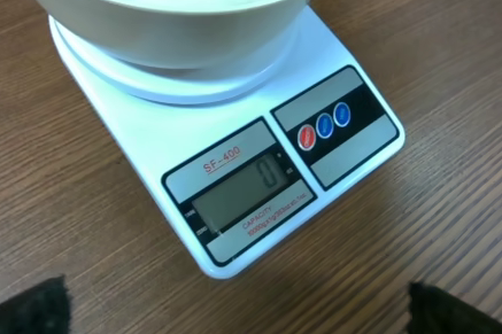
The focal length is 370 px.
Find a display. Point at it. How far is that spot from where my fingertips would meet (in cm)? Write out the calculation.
Where the fingertips would meet: pixel (243, 301), depth ≈ 9.5 cm
Display: pixel (259, 179), depth ≈ 20.3 cm
Forward = object depth - fingertip depth = 20.3 - 9.5 = 10.8 cm
Right of the fingertips ≈ 0.7 cm
Down from the fingertips ≈ -2.8 cm
Distance = sqrt(forward^2 + right^2 + down^2) = sqrt(10.8^2 + 0.7^2 + (-2.8)^2) = 11.2 cm
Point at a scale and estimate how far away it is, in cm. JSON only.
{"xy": [253, 136], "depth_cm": 20.8}
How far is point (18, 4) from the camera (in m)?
0.234
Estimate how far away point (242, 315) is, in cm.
19.7
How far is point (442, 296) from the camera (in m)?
0.086
